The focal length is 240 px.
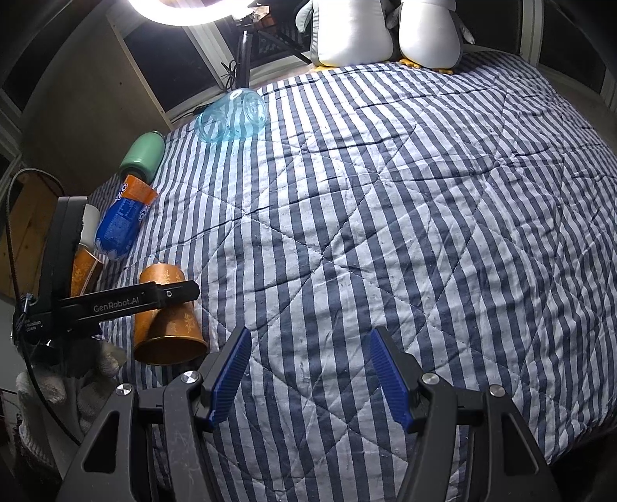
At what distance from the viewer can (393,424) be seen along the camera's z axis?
13.8 centimetres

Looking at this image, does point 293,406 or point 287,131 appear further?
point 287,131

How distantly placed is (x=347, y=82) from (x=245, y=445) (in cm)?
51.2

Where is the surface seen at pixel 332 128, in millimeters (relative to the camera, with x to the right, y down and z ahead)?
(31, -159, 283)

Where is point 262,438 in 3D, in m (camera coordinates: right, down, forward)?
(-0.039, 0.157, 0.156)

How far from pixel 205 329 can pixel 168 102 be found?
64.7 centimetres

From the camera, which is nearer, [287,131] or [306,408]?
[306,408]

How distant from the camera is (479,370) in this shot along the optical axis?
0.14 m

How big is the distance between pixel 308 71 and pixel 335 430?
0.59m

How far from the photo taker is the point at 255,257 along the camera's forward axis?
0.759 ft

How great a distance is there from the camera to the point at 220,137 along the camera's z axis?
33.4 centimetres

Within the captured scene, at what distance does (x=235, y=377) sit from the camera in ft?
0.29

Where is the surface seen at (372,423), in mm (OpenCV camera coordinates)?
(49, 130, 143)

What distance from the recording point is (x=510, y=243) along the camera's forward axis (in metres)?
0.17

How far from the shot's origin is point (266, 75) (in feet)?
1.49

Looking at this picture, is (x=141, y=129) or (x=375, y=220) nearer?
(x=375, y=220)

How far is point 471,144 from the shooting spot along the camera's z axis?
217 millimetres

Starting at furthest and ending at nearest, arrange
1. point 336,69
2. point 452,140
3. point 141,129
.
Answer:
1. point 141,129
2. point 336,69
3. point 452,140

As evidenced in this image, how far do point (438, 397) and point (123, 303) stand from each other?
0.18m

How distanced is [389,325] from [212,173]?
295mm

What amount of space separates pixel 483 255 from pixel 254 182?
0.26 meters

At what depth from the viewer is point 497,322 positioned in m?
0.14

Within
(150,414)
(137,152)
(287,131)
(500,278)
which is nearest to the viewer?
(150,414)
